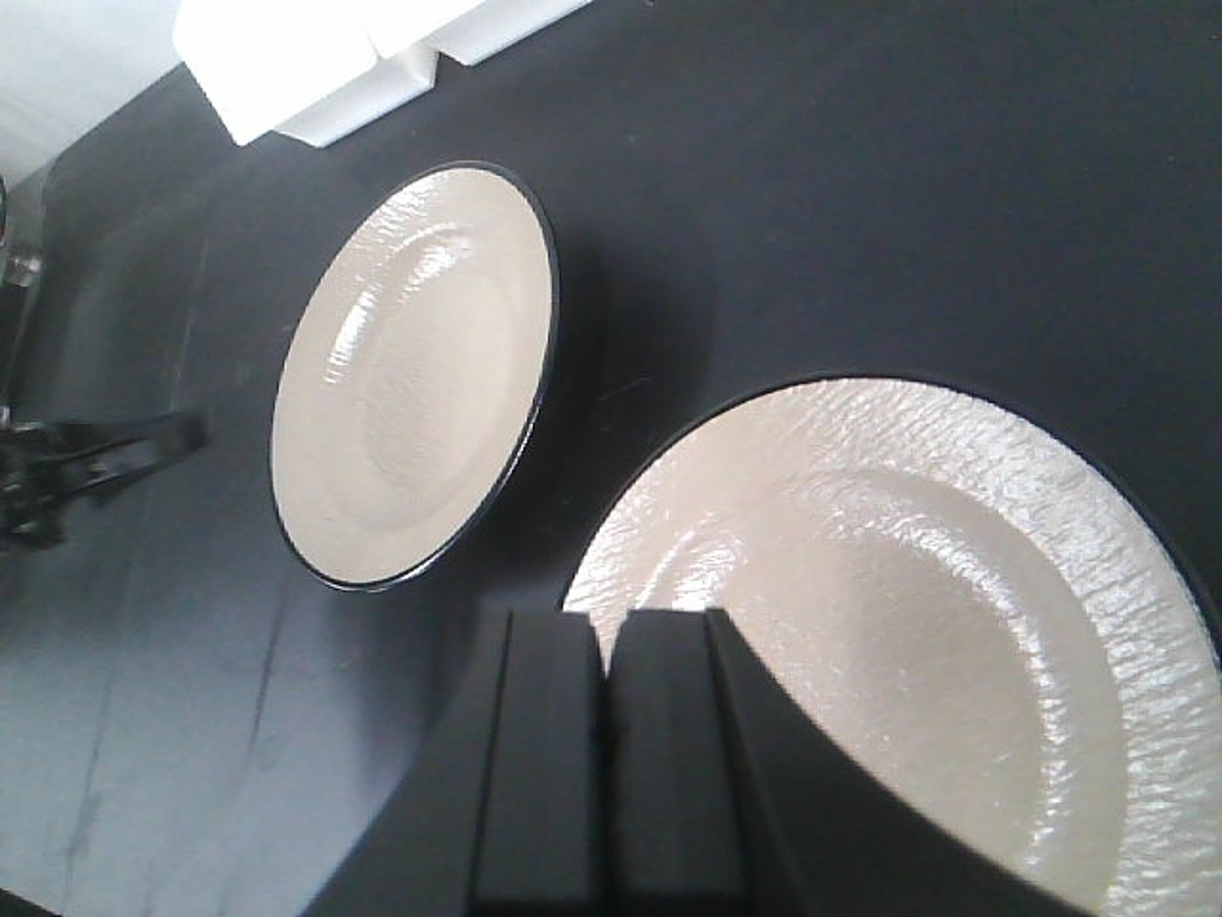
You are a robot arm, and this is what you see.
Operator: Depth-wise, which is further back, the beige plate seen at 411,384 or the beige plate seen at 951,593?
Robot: the beige plate seen at 411,384
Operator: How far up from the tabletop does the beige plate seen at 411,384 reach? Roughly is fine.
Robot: 0.07 m
